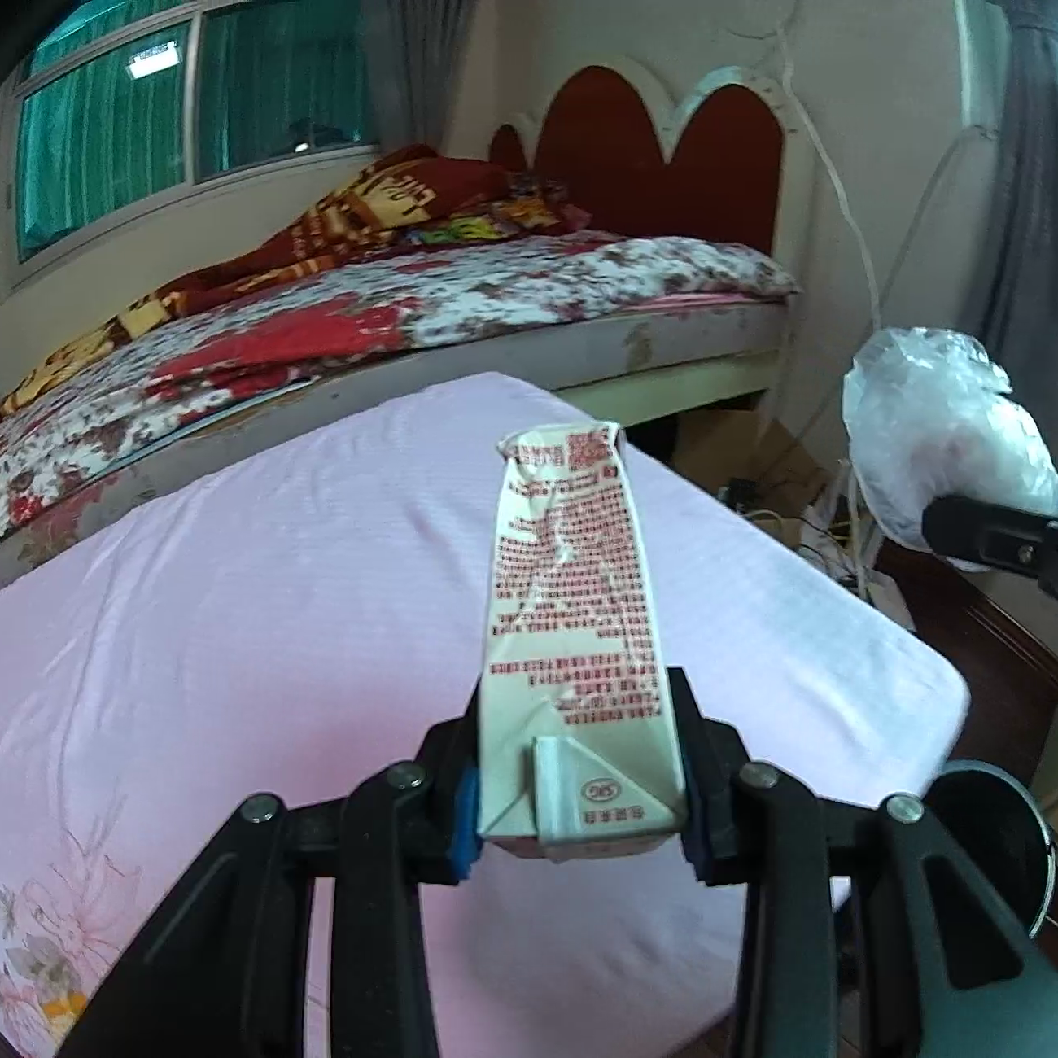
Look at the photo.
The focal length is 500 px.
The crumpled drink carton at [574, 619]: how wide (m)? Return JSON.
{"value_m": 0.034}
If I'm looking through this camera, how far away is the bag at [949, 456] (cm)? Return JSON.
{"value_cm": 11.0}
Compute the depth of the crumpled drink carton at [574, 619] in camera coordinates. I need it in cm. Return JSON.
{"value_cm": 10.0}
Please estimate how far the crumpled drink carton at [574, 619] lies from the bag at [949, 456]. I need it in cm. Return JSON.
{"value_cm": 11.3}
